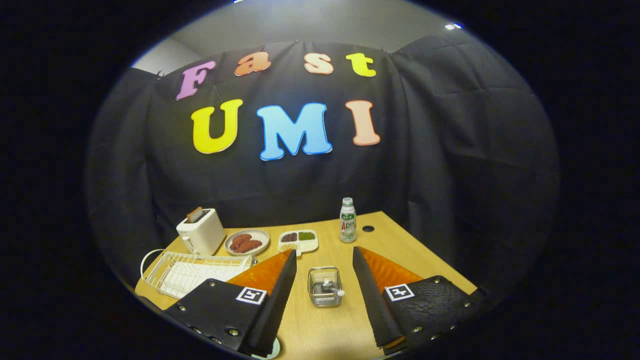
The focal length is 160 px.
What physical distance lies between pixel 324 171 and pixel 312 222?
0.309 metres

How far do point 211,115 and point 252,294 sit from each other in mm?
931

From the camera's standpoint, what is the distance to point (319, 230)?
745mm

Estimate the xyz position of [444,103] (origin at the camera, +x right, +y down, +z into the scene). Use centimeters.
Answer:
(65.0, -51.5, 58.9)

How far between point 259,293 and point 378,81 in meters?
1.152

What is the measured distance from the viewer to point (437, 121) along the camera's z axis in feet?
2.185

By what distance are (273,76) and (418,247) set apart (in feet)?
3.745

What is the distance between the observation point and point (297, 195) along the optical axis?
795 mm

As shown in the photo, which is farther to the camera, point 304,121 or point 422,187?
point 422,187

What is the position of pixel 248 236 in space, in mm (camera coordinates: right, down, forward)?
(-338, 256, 643)

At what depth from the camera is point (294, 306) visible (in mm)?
306

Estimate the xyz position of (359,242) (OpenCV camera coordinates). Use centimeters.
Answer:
(14.2, 25.5, 60.9)

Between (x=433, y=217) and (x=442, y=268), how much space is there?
0.499 m

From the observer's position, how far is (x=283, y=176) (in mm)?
765

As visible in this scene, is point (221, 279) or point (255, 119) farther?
point (255, 119)

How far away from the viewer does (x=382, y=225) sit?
72.1 cm

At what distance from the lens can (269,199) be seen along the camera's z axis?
2.521 ft

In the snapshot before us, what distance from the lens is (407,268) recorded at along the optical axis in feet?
1.320

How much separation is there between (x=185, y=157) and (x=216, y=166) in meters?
0.225

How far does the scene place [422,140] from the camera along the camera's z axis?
2.572 feet

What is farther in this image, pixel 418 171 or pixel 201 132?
pixel 418 171
